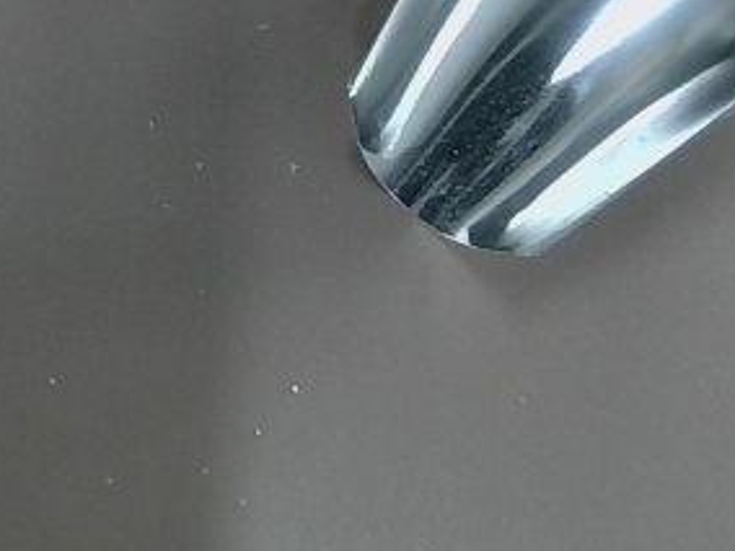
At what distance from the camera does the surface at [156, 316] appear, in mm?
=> 344 millimetres.
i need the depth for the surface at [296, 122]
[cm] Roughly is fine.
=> 34 centimetres.
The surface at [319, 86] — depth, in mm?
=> 342 millimetres.
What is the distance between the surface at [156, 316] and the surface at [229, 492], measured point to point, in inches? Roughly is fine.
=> 2 inches.
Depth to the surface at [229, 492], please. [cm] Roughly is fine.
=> 35 centimetres.
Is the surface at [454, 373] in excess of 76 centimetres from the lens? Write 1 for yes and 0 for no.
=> 0
